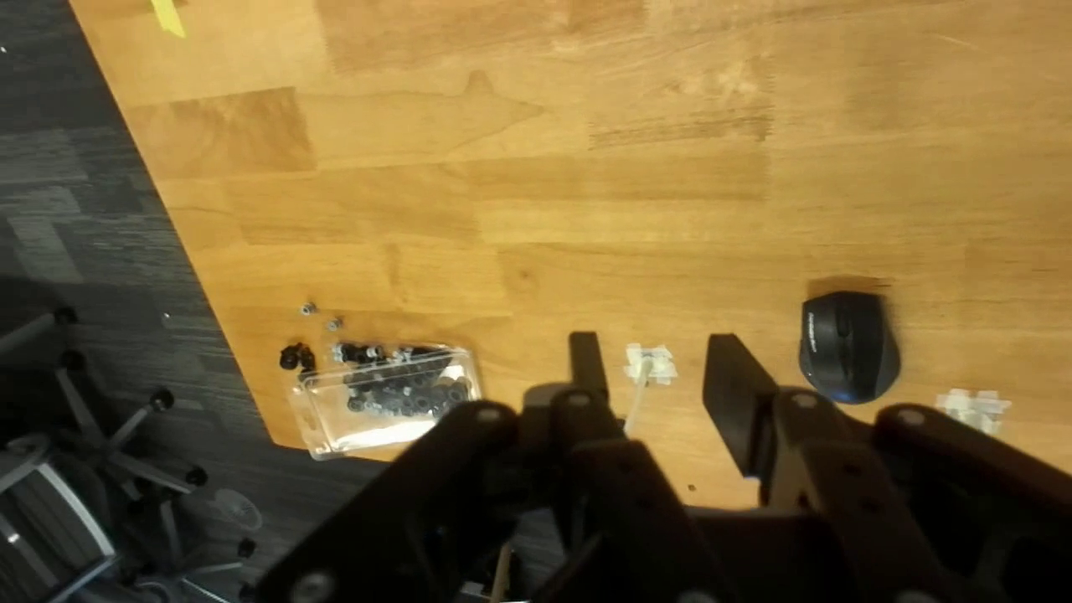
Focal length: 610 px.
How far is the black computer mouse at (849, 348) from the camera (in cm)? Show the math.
True span ≈ 8.9 cm
Opposite edges: (849, 291), (849, 403)
Span in the image = 403 − 291 = 112 px
Depth = focal length × true span / span in the image = 610 × 8.9 / 112 = 48.5 cm
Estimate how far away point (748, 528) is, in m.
0.093
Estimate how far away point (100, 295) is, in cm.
212.8
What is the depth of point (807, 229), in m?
0.459
